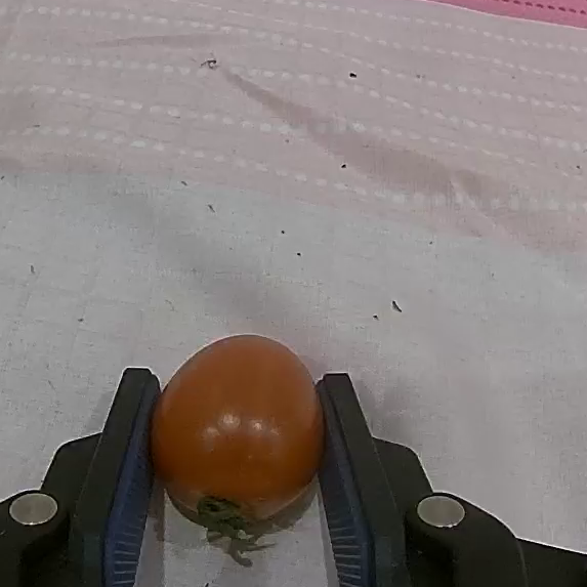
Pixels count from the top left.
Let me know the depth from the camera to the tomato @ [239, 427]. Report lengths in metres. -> 0.095 m.
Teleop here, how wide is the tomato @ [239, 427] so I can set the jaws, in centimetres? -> Something like 2.8 cm.
